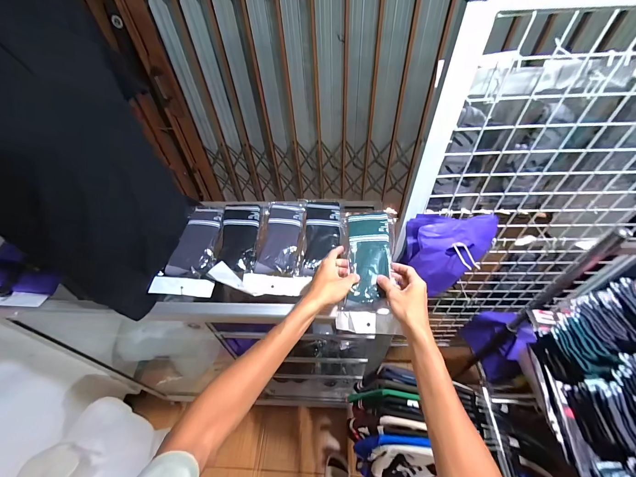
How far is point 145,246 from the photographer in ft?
2.015

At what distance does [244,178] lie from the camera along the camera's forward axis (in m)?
2.005

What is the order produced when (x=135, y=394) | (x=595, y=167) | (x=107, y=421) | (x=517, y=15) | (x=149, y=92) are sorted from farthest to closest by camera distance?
(x=149, y=92), (x=135, y=394), (x=107, y=421), (x=595, y=167), (x=517, y=15)

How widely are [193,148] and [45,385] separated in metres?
1.397

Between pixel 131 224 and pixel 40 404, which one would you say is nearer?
pixel 131 224

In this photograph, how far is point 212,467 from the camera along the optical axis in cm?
118.4

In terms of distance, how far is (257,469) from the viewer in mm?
1209

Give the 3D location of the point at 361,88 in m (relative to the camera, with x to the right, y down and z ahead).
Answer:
(0.249, -0.862, 1.563)

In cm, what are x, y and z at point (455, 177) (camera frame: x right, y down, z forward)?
(28.2, -12.5, 55.7)

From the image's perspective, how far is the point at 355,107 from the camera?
1.619 meters

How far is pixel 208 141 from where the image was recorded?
1806 mm

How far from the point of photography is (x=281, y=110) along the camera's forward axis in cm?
166.8

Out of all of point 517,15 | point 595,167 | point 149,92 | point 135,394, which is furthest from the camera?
point 149,92

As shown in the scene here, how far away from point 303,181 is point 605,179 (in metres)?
1.647

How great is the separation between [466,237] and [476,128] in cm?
22.8

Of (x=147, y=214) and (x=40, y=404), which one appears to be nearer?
(x=147, y=214)

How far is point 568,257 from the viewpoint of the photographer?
2.414ft

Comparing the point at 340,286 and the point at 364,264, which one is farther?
the point at 364,264

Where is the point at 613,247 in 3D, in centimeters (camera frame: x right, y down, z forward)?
(56.3, 1.7, 51.9)

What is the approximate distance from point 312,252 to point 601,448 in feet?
1.838

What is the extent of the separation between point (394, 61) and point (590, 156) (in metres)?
1.179

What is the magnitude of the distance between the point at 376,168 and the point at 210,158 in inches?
45.61

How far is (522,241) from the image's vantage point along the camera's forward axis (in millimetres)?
720
